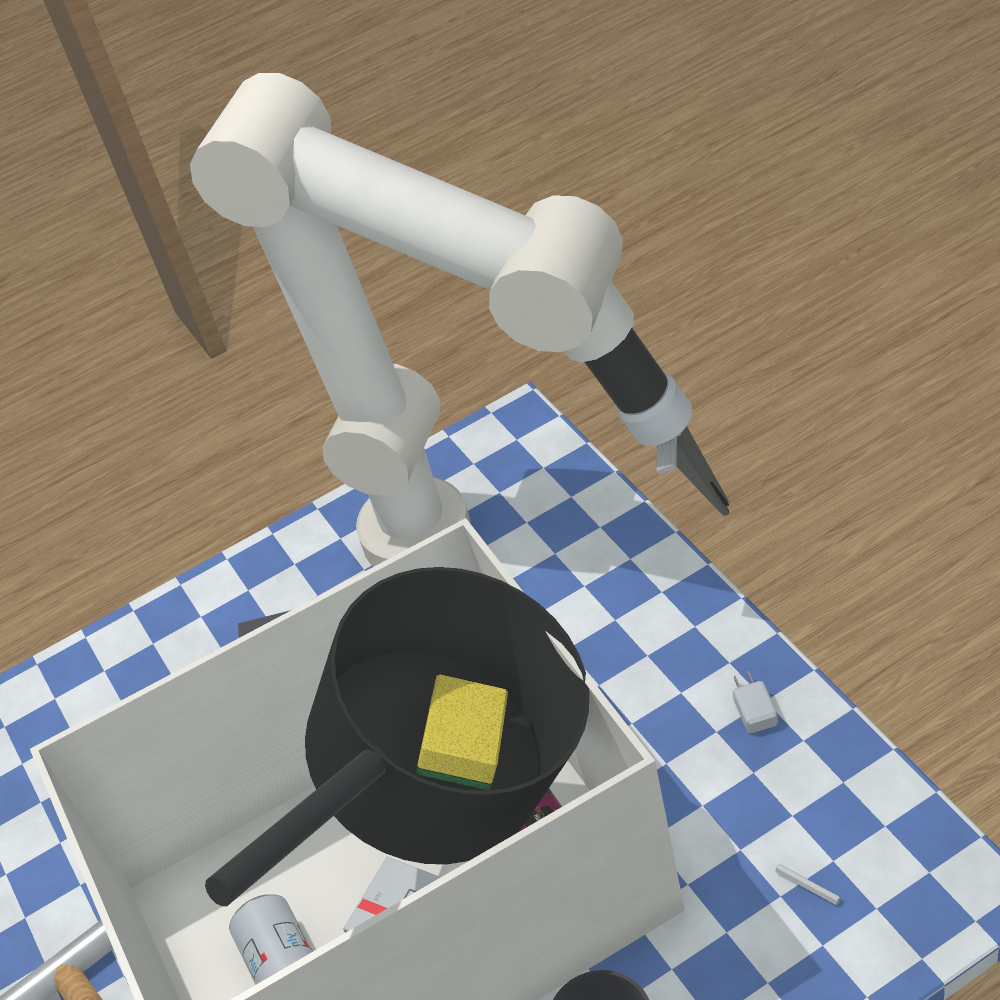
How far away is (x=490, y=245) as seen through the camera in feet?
4.34

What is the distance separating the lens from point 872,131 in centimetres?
335.6

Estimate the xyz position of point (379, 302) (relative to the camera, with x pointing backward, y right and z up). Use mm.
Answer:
(-3267, -237, 388)

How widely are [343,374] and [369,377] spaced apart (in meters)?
0.03

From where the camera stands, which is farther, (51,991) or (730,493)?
(730,493)

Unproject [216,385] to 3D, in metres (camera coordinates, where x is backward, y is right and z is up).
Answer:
(-3.185, -0.543, 0.219)

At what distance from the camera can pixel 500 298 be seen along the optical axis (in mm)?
1324

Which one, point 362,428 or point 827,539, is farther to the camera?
point 827,539

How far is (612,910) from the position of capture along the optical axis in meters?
1.31

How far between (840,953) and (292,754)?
19.62 inches

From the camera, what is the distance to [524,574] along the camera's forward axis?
5.403ft

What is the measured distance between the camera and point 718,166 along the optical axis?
3368 millimetres

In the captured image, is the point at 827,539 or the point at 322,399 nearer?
the point at 827,539

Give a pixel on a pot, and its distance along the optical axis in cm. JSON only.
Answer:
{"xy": [393, 714], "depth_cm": 133.5}

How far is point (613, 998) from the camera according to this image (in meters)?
1.27

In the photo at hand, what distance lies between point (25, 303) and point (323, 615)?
2309 millimetres

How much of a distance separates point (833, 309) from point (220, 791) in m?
1.88

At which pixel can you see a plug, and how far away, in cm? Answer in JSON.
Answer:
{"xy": [755, 706], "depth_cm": 146.7}

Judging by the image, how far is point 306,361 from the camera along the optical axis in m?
3.19
